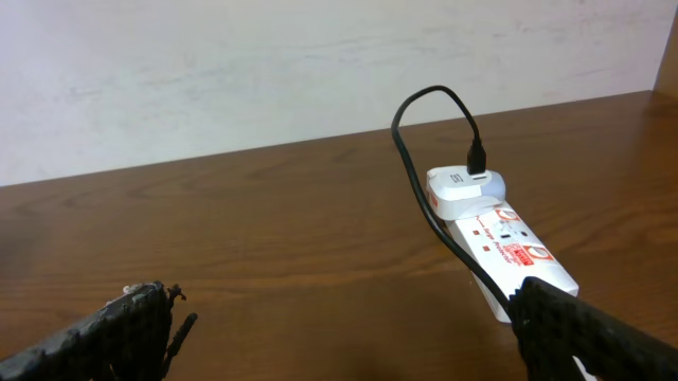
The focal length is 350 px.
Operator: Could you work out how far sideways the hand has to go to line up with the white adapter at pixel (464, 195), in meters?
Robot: Around 0.120 m to the right.
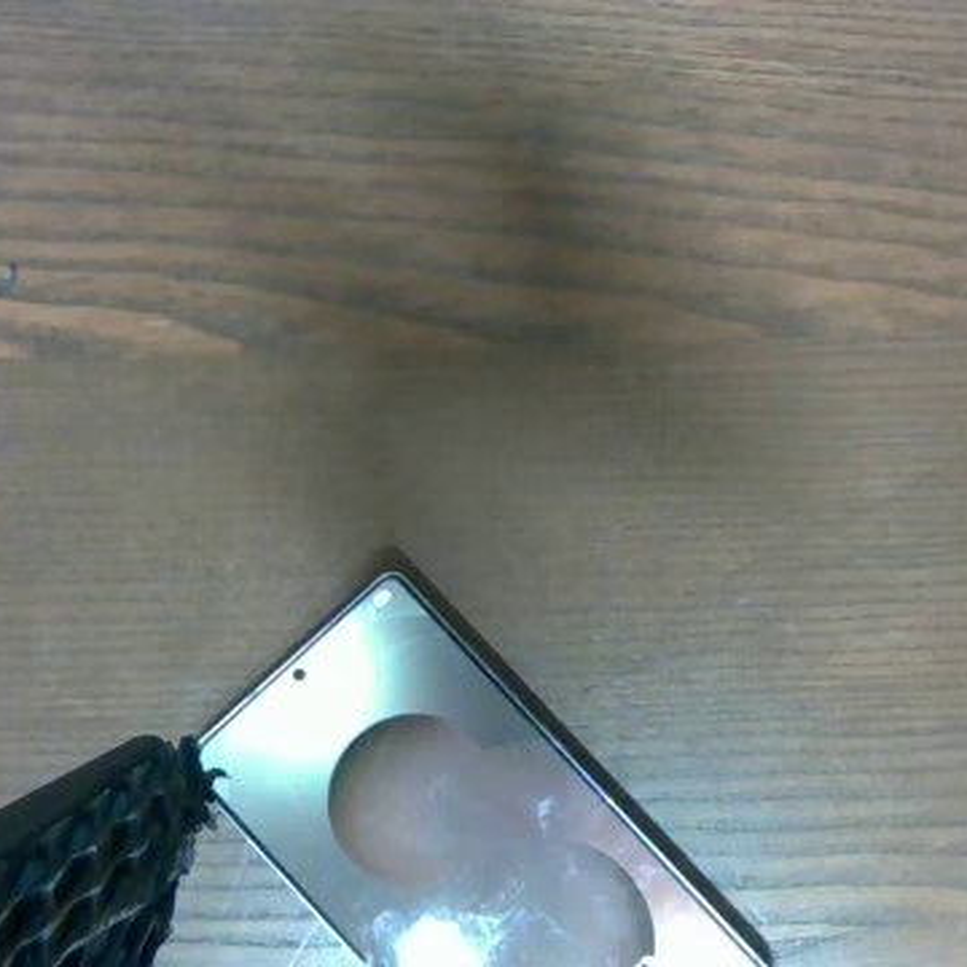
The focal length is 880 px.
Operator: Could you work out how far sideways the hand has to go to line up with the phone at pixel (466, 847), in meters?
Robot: Around 0.035 m to the left.
